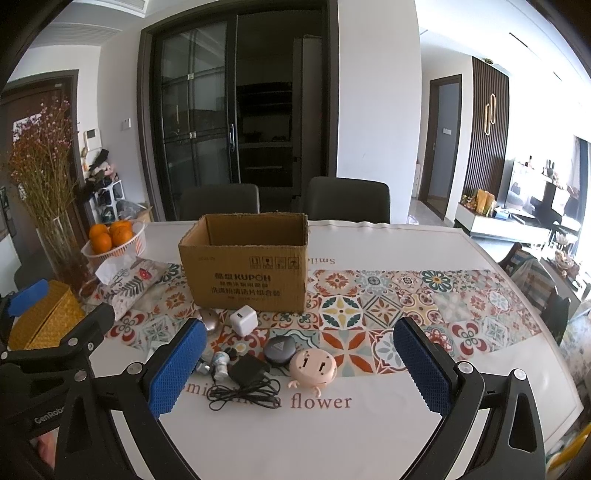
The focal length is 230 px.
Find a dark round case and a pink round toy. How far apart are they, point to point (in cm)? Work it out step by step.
Dark round case: pixel (279, 349), depth ≈ 34.0 cm
Pink round toy: pixel (313, 367), depth ≈ 30.2 cm
Difference across the image ≈ 5.4 cm
Depth difference = 34.0 − 30.2 = 3.8 cm
Distance = √(difference across the image² + depth difference²) = √(5.4² + 3.8²) = 6.6 cm
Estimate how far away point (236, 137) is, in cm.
149.5
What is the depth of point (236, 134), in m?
1.48
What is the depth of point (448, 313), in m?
0.42
